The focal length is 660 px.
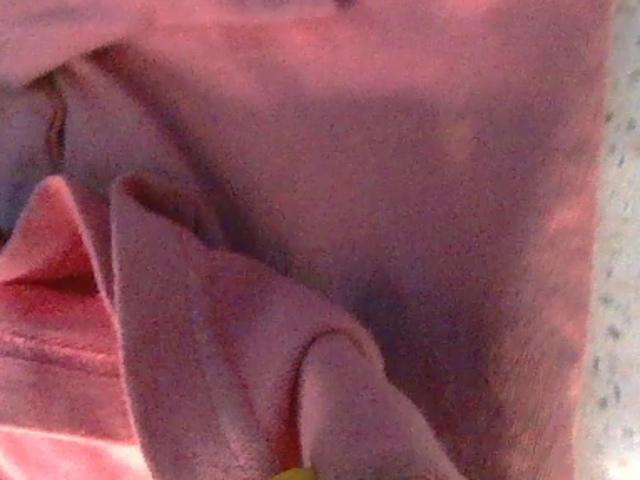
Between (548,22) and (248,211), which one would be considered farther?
(248,211)

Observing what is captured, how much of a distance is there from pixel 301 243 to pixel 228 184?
2.3 cm

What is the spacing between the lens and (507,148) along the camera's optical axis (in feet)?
0.43

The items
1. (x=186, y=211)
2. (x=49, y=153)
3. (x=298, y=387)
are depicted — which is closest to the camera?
(x=298, y=387)

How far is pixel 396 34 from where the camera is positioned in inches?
5.23

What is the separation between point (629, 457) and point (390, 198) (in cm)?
7.7

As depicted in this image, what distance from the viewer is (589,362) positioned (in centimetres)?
13.8

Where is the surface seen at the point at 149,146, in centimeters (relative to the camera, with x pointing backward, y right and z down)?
(-15.8, -4.1, -2.2)

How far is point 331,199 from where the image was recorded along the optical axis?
0.484ft

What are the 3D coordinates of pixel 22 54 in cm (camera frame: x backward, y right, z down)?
(-16.1, -7.2, -4.5)

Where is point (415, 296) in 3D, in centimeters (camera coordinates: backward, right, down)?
(-14.3, 2.1, 1.3)

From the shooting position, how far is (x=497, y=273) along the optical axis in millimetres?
136

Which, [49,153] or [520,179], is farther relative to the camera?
[49,153]

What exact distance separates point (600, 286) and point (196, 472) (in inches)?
3.43

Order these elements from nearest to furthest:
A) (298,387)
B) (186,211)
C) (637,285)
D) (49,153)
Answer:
(298,387), (637,285), (186,211), (49,153)

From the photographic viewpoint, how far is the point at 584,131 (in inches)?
4.87

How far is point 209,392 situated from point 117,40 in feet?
0.30

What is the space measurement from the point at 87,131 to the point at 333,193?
6.6 centimetres

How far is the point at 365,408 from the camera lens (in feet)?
0.31

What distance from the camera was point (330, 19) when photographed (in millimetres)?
137

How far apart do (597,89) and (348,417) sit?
7.7 centimetres

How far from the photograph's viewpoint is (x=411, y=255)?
0.468 feet

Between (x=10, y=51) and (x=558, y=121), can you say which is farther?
(x=10, y=51)
